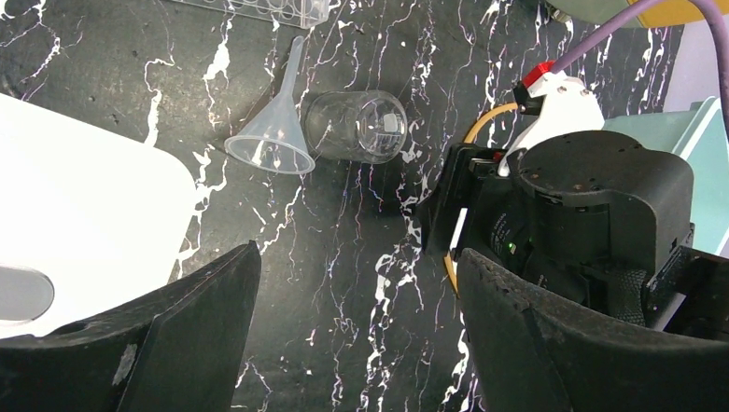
Query: Tell me the distance from the camera to the surface at (203, 17).
Result: 27.4 centimetres.
Query: Tell me how far into the scene the surface at (483, 266) sits, measured from the camera.
Result: 12.3 centimetres.
Query: Measured from the camera, is the surface at (417, 175) farther than the surface at (312, 130)? Yes or no?
Result: Yes.
Query: quick q: the surface at (454, 63) under 90 centimetres from the cam? Yes or no?
Result: Yes.
Query: Depth reading at the surface at (189, 102)?
Result: 27.8 centimetres.
